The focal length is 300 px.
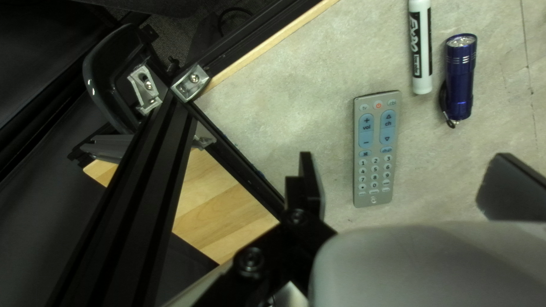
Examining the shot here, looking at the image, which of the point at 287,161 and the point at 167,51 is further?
the point at 167,51

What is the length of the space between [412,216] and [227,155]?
0.298 metres

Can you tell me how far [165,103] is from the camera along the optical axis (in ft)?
0.853

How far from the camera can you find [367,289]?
67 mm

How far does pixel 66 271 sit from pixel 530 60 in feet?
1.407

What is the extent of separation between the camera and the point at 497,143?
380 mm

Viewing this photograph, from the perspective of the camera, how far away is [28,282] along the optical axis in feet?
1.553

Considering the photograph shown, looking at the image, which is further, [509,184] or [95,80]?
[95,80]

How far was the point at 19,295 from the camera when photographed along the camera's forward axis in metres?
0.464

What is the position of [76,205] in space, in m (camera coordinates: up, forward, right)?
(-0.102, 0.599, -0.388)

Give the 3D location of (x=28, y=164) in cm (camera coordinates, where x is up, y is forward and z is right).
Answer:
(-2.2, 62.8, -50.5)

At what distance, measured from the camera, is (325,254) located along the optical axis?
0.076 meters

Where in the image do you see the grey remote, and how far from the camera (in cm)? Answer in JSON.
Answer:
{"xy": [376, 151], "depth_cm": 33.7}

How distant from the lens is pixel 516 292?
0.064 meters

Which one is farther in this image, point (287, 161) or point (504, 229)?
point (287, 161)

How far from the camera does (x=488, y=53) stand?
1.003 ft

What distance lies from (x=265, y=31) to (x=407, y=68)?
149mm

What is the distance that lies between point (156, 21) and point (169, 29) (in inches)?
1.97
